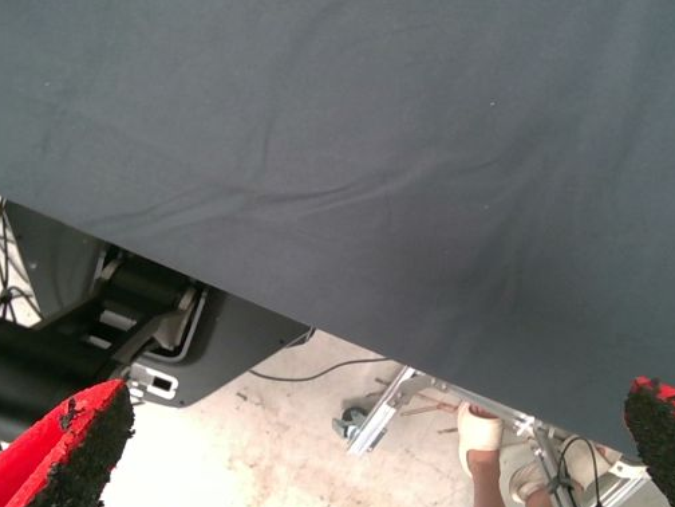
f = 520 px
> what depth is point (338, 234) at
approx. 11.7 in
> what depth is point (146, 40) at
approx. 10.3 in
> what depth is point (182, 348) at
approx. 35.9 in
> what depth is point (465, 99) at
approx. 10.7 in
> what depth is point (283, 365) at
approx. 48.3 in
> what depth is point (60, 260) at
approx. 35.4 in
